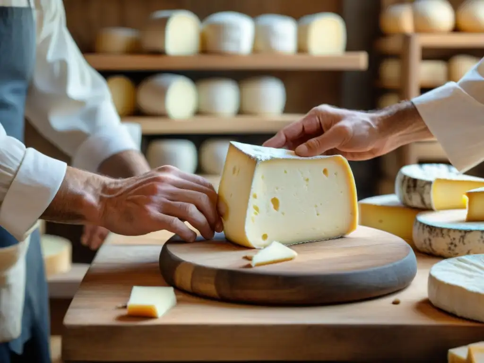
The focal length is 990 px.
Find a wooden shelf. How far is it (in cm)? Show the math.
Pixel: (229, 61)
Endpoints: (88, 61), (367, 61)
Apparent span = 367 - 88 = 279 px
True span ≈ 68.3 cm
Depth = focal length × true span / apparent span = 990 × 68.3 / 279 = 242.4 cm
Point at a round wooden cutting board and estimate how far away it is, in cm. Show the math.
Pixel: (295, 276)
Endpoints: (161, 272), (415, 266)
Apparent span = √((415 - 161)² + (272 - 266)²) = 254 px
True span ≈ 35.4 cm
Depth = focal length × true span / apparent span = 990 × 35.4 / 254 = 138.0 cm
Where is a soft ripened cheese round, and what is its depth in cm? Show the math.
Pixel: (168, 96)
Endpoints: (137, 93), (197, 99)
Apparent span = √((197 - 137)² + (99 - 93)²) = 60 px
True span ≈ 15.0 cm
Depth = focal length × true span / apparent span = 990 × 15.0 / 60 = 247.5 cm
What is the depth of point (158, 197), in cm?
148.0
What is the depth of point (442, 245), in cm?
149.4
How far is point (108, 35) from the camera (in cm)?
243.9
